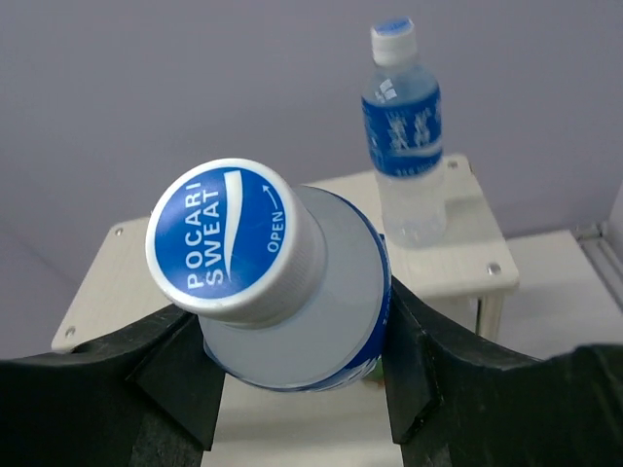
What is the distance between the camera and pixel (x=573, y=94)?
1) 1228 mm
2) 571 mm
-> 2
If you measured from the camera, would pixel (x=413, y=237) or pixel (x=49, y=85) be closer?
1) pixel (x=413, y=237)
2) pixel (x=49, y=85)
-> 1
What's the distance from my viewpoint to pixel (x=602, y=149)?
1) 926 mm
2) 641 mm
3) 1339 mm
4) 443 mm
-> 2
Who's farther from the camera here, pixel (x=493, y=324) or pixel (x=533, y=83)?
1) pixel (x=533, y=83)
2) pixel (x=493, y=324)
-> 1
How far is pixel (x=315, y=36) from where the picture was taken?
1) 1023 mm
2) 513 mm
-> 2
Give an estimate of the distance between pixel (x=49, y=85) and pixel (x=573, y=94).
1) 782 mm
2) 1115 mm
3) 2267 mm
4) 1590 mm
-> 1
